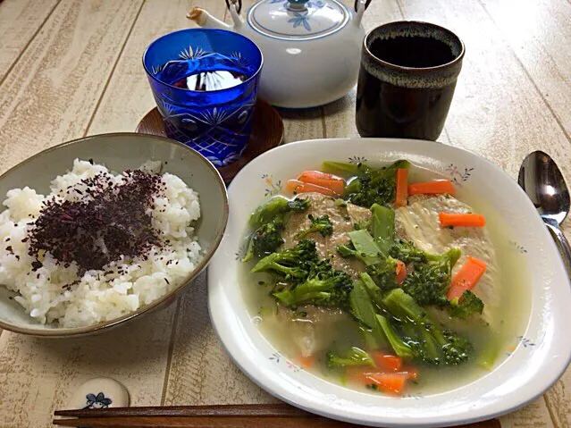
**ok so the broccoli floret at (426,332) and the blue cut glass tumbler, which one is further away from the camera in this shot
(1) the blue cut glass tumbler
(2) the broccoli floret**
1

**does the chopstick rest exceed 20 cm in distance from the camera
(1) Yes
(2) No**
1

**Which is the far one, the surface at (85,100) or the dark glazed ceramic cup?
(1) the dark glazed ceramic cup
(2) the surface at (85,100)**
2

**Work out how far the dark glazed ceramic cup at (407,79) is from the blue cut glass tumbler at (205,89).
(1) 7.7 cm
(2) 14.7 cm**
2

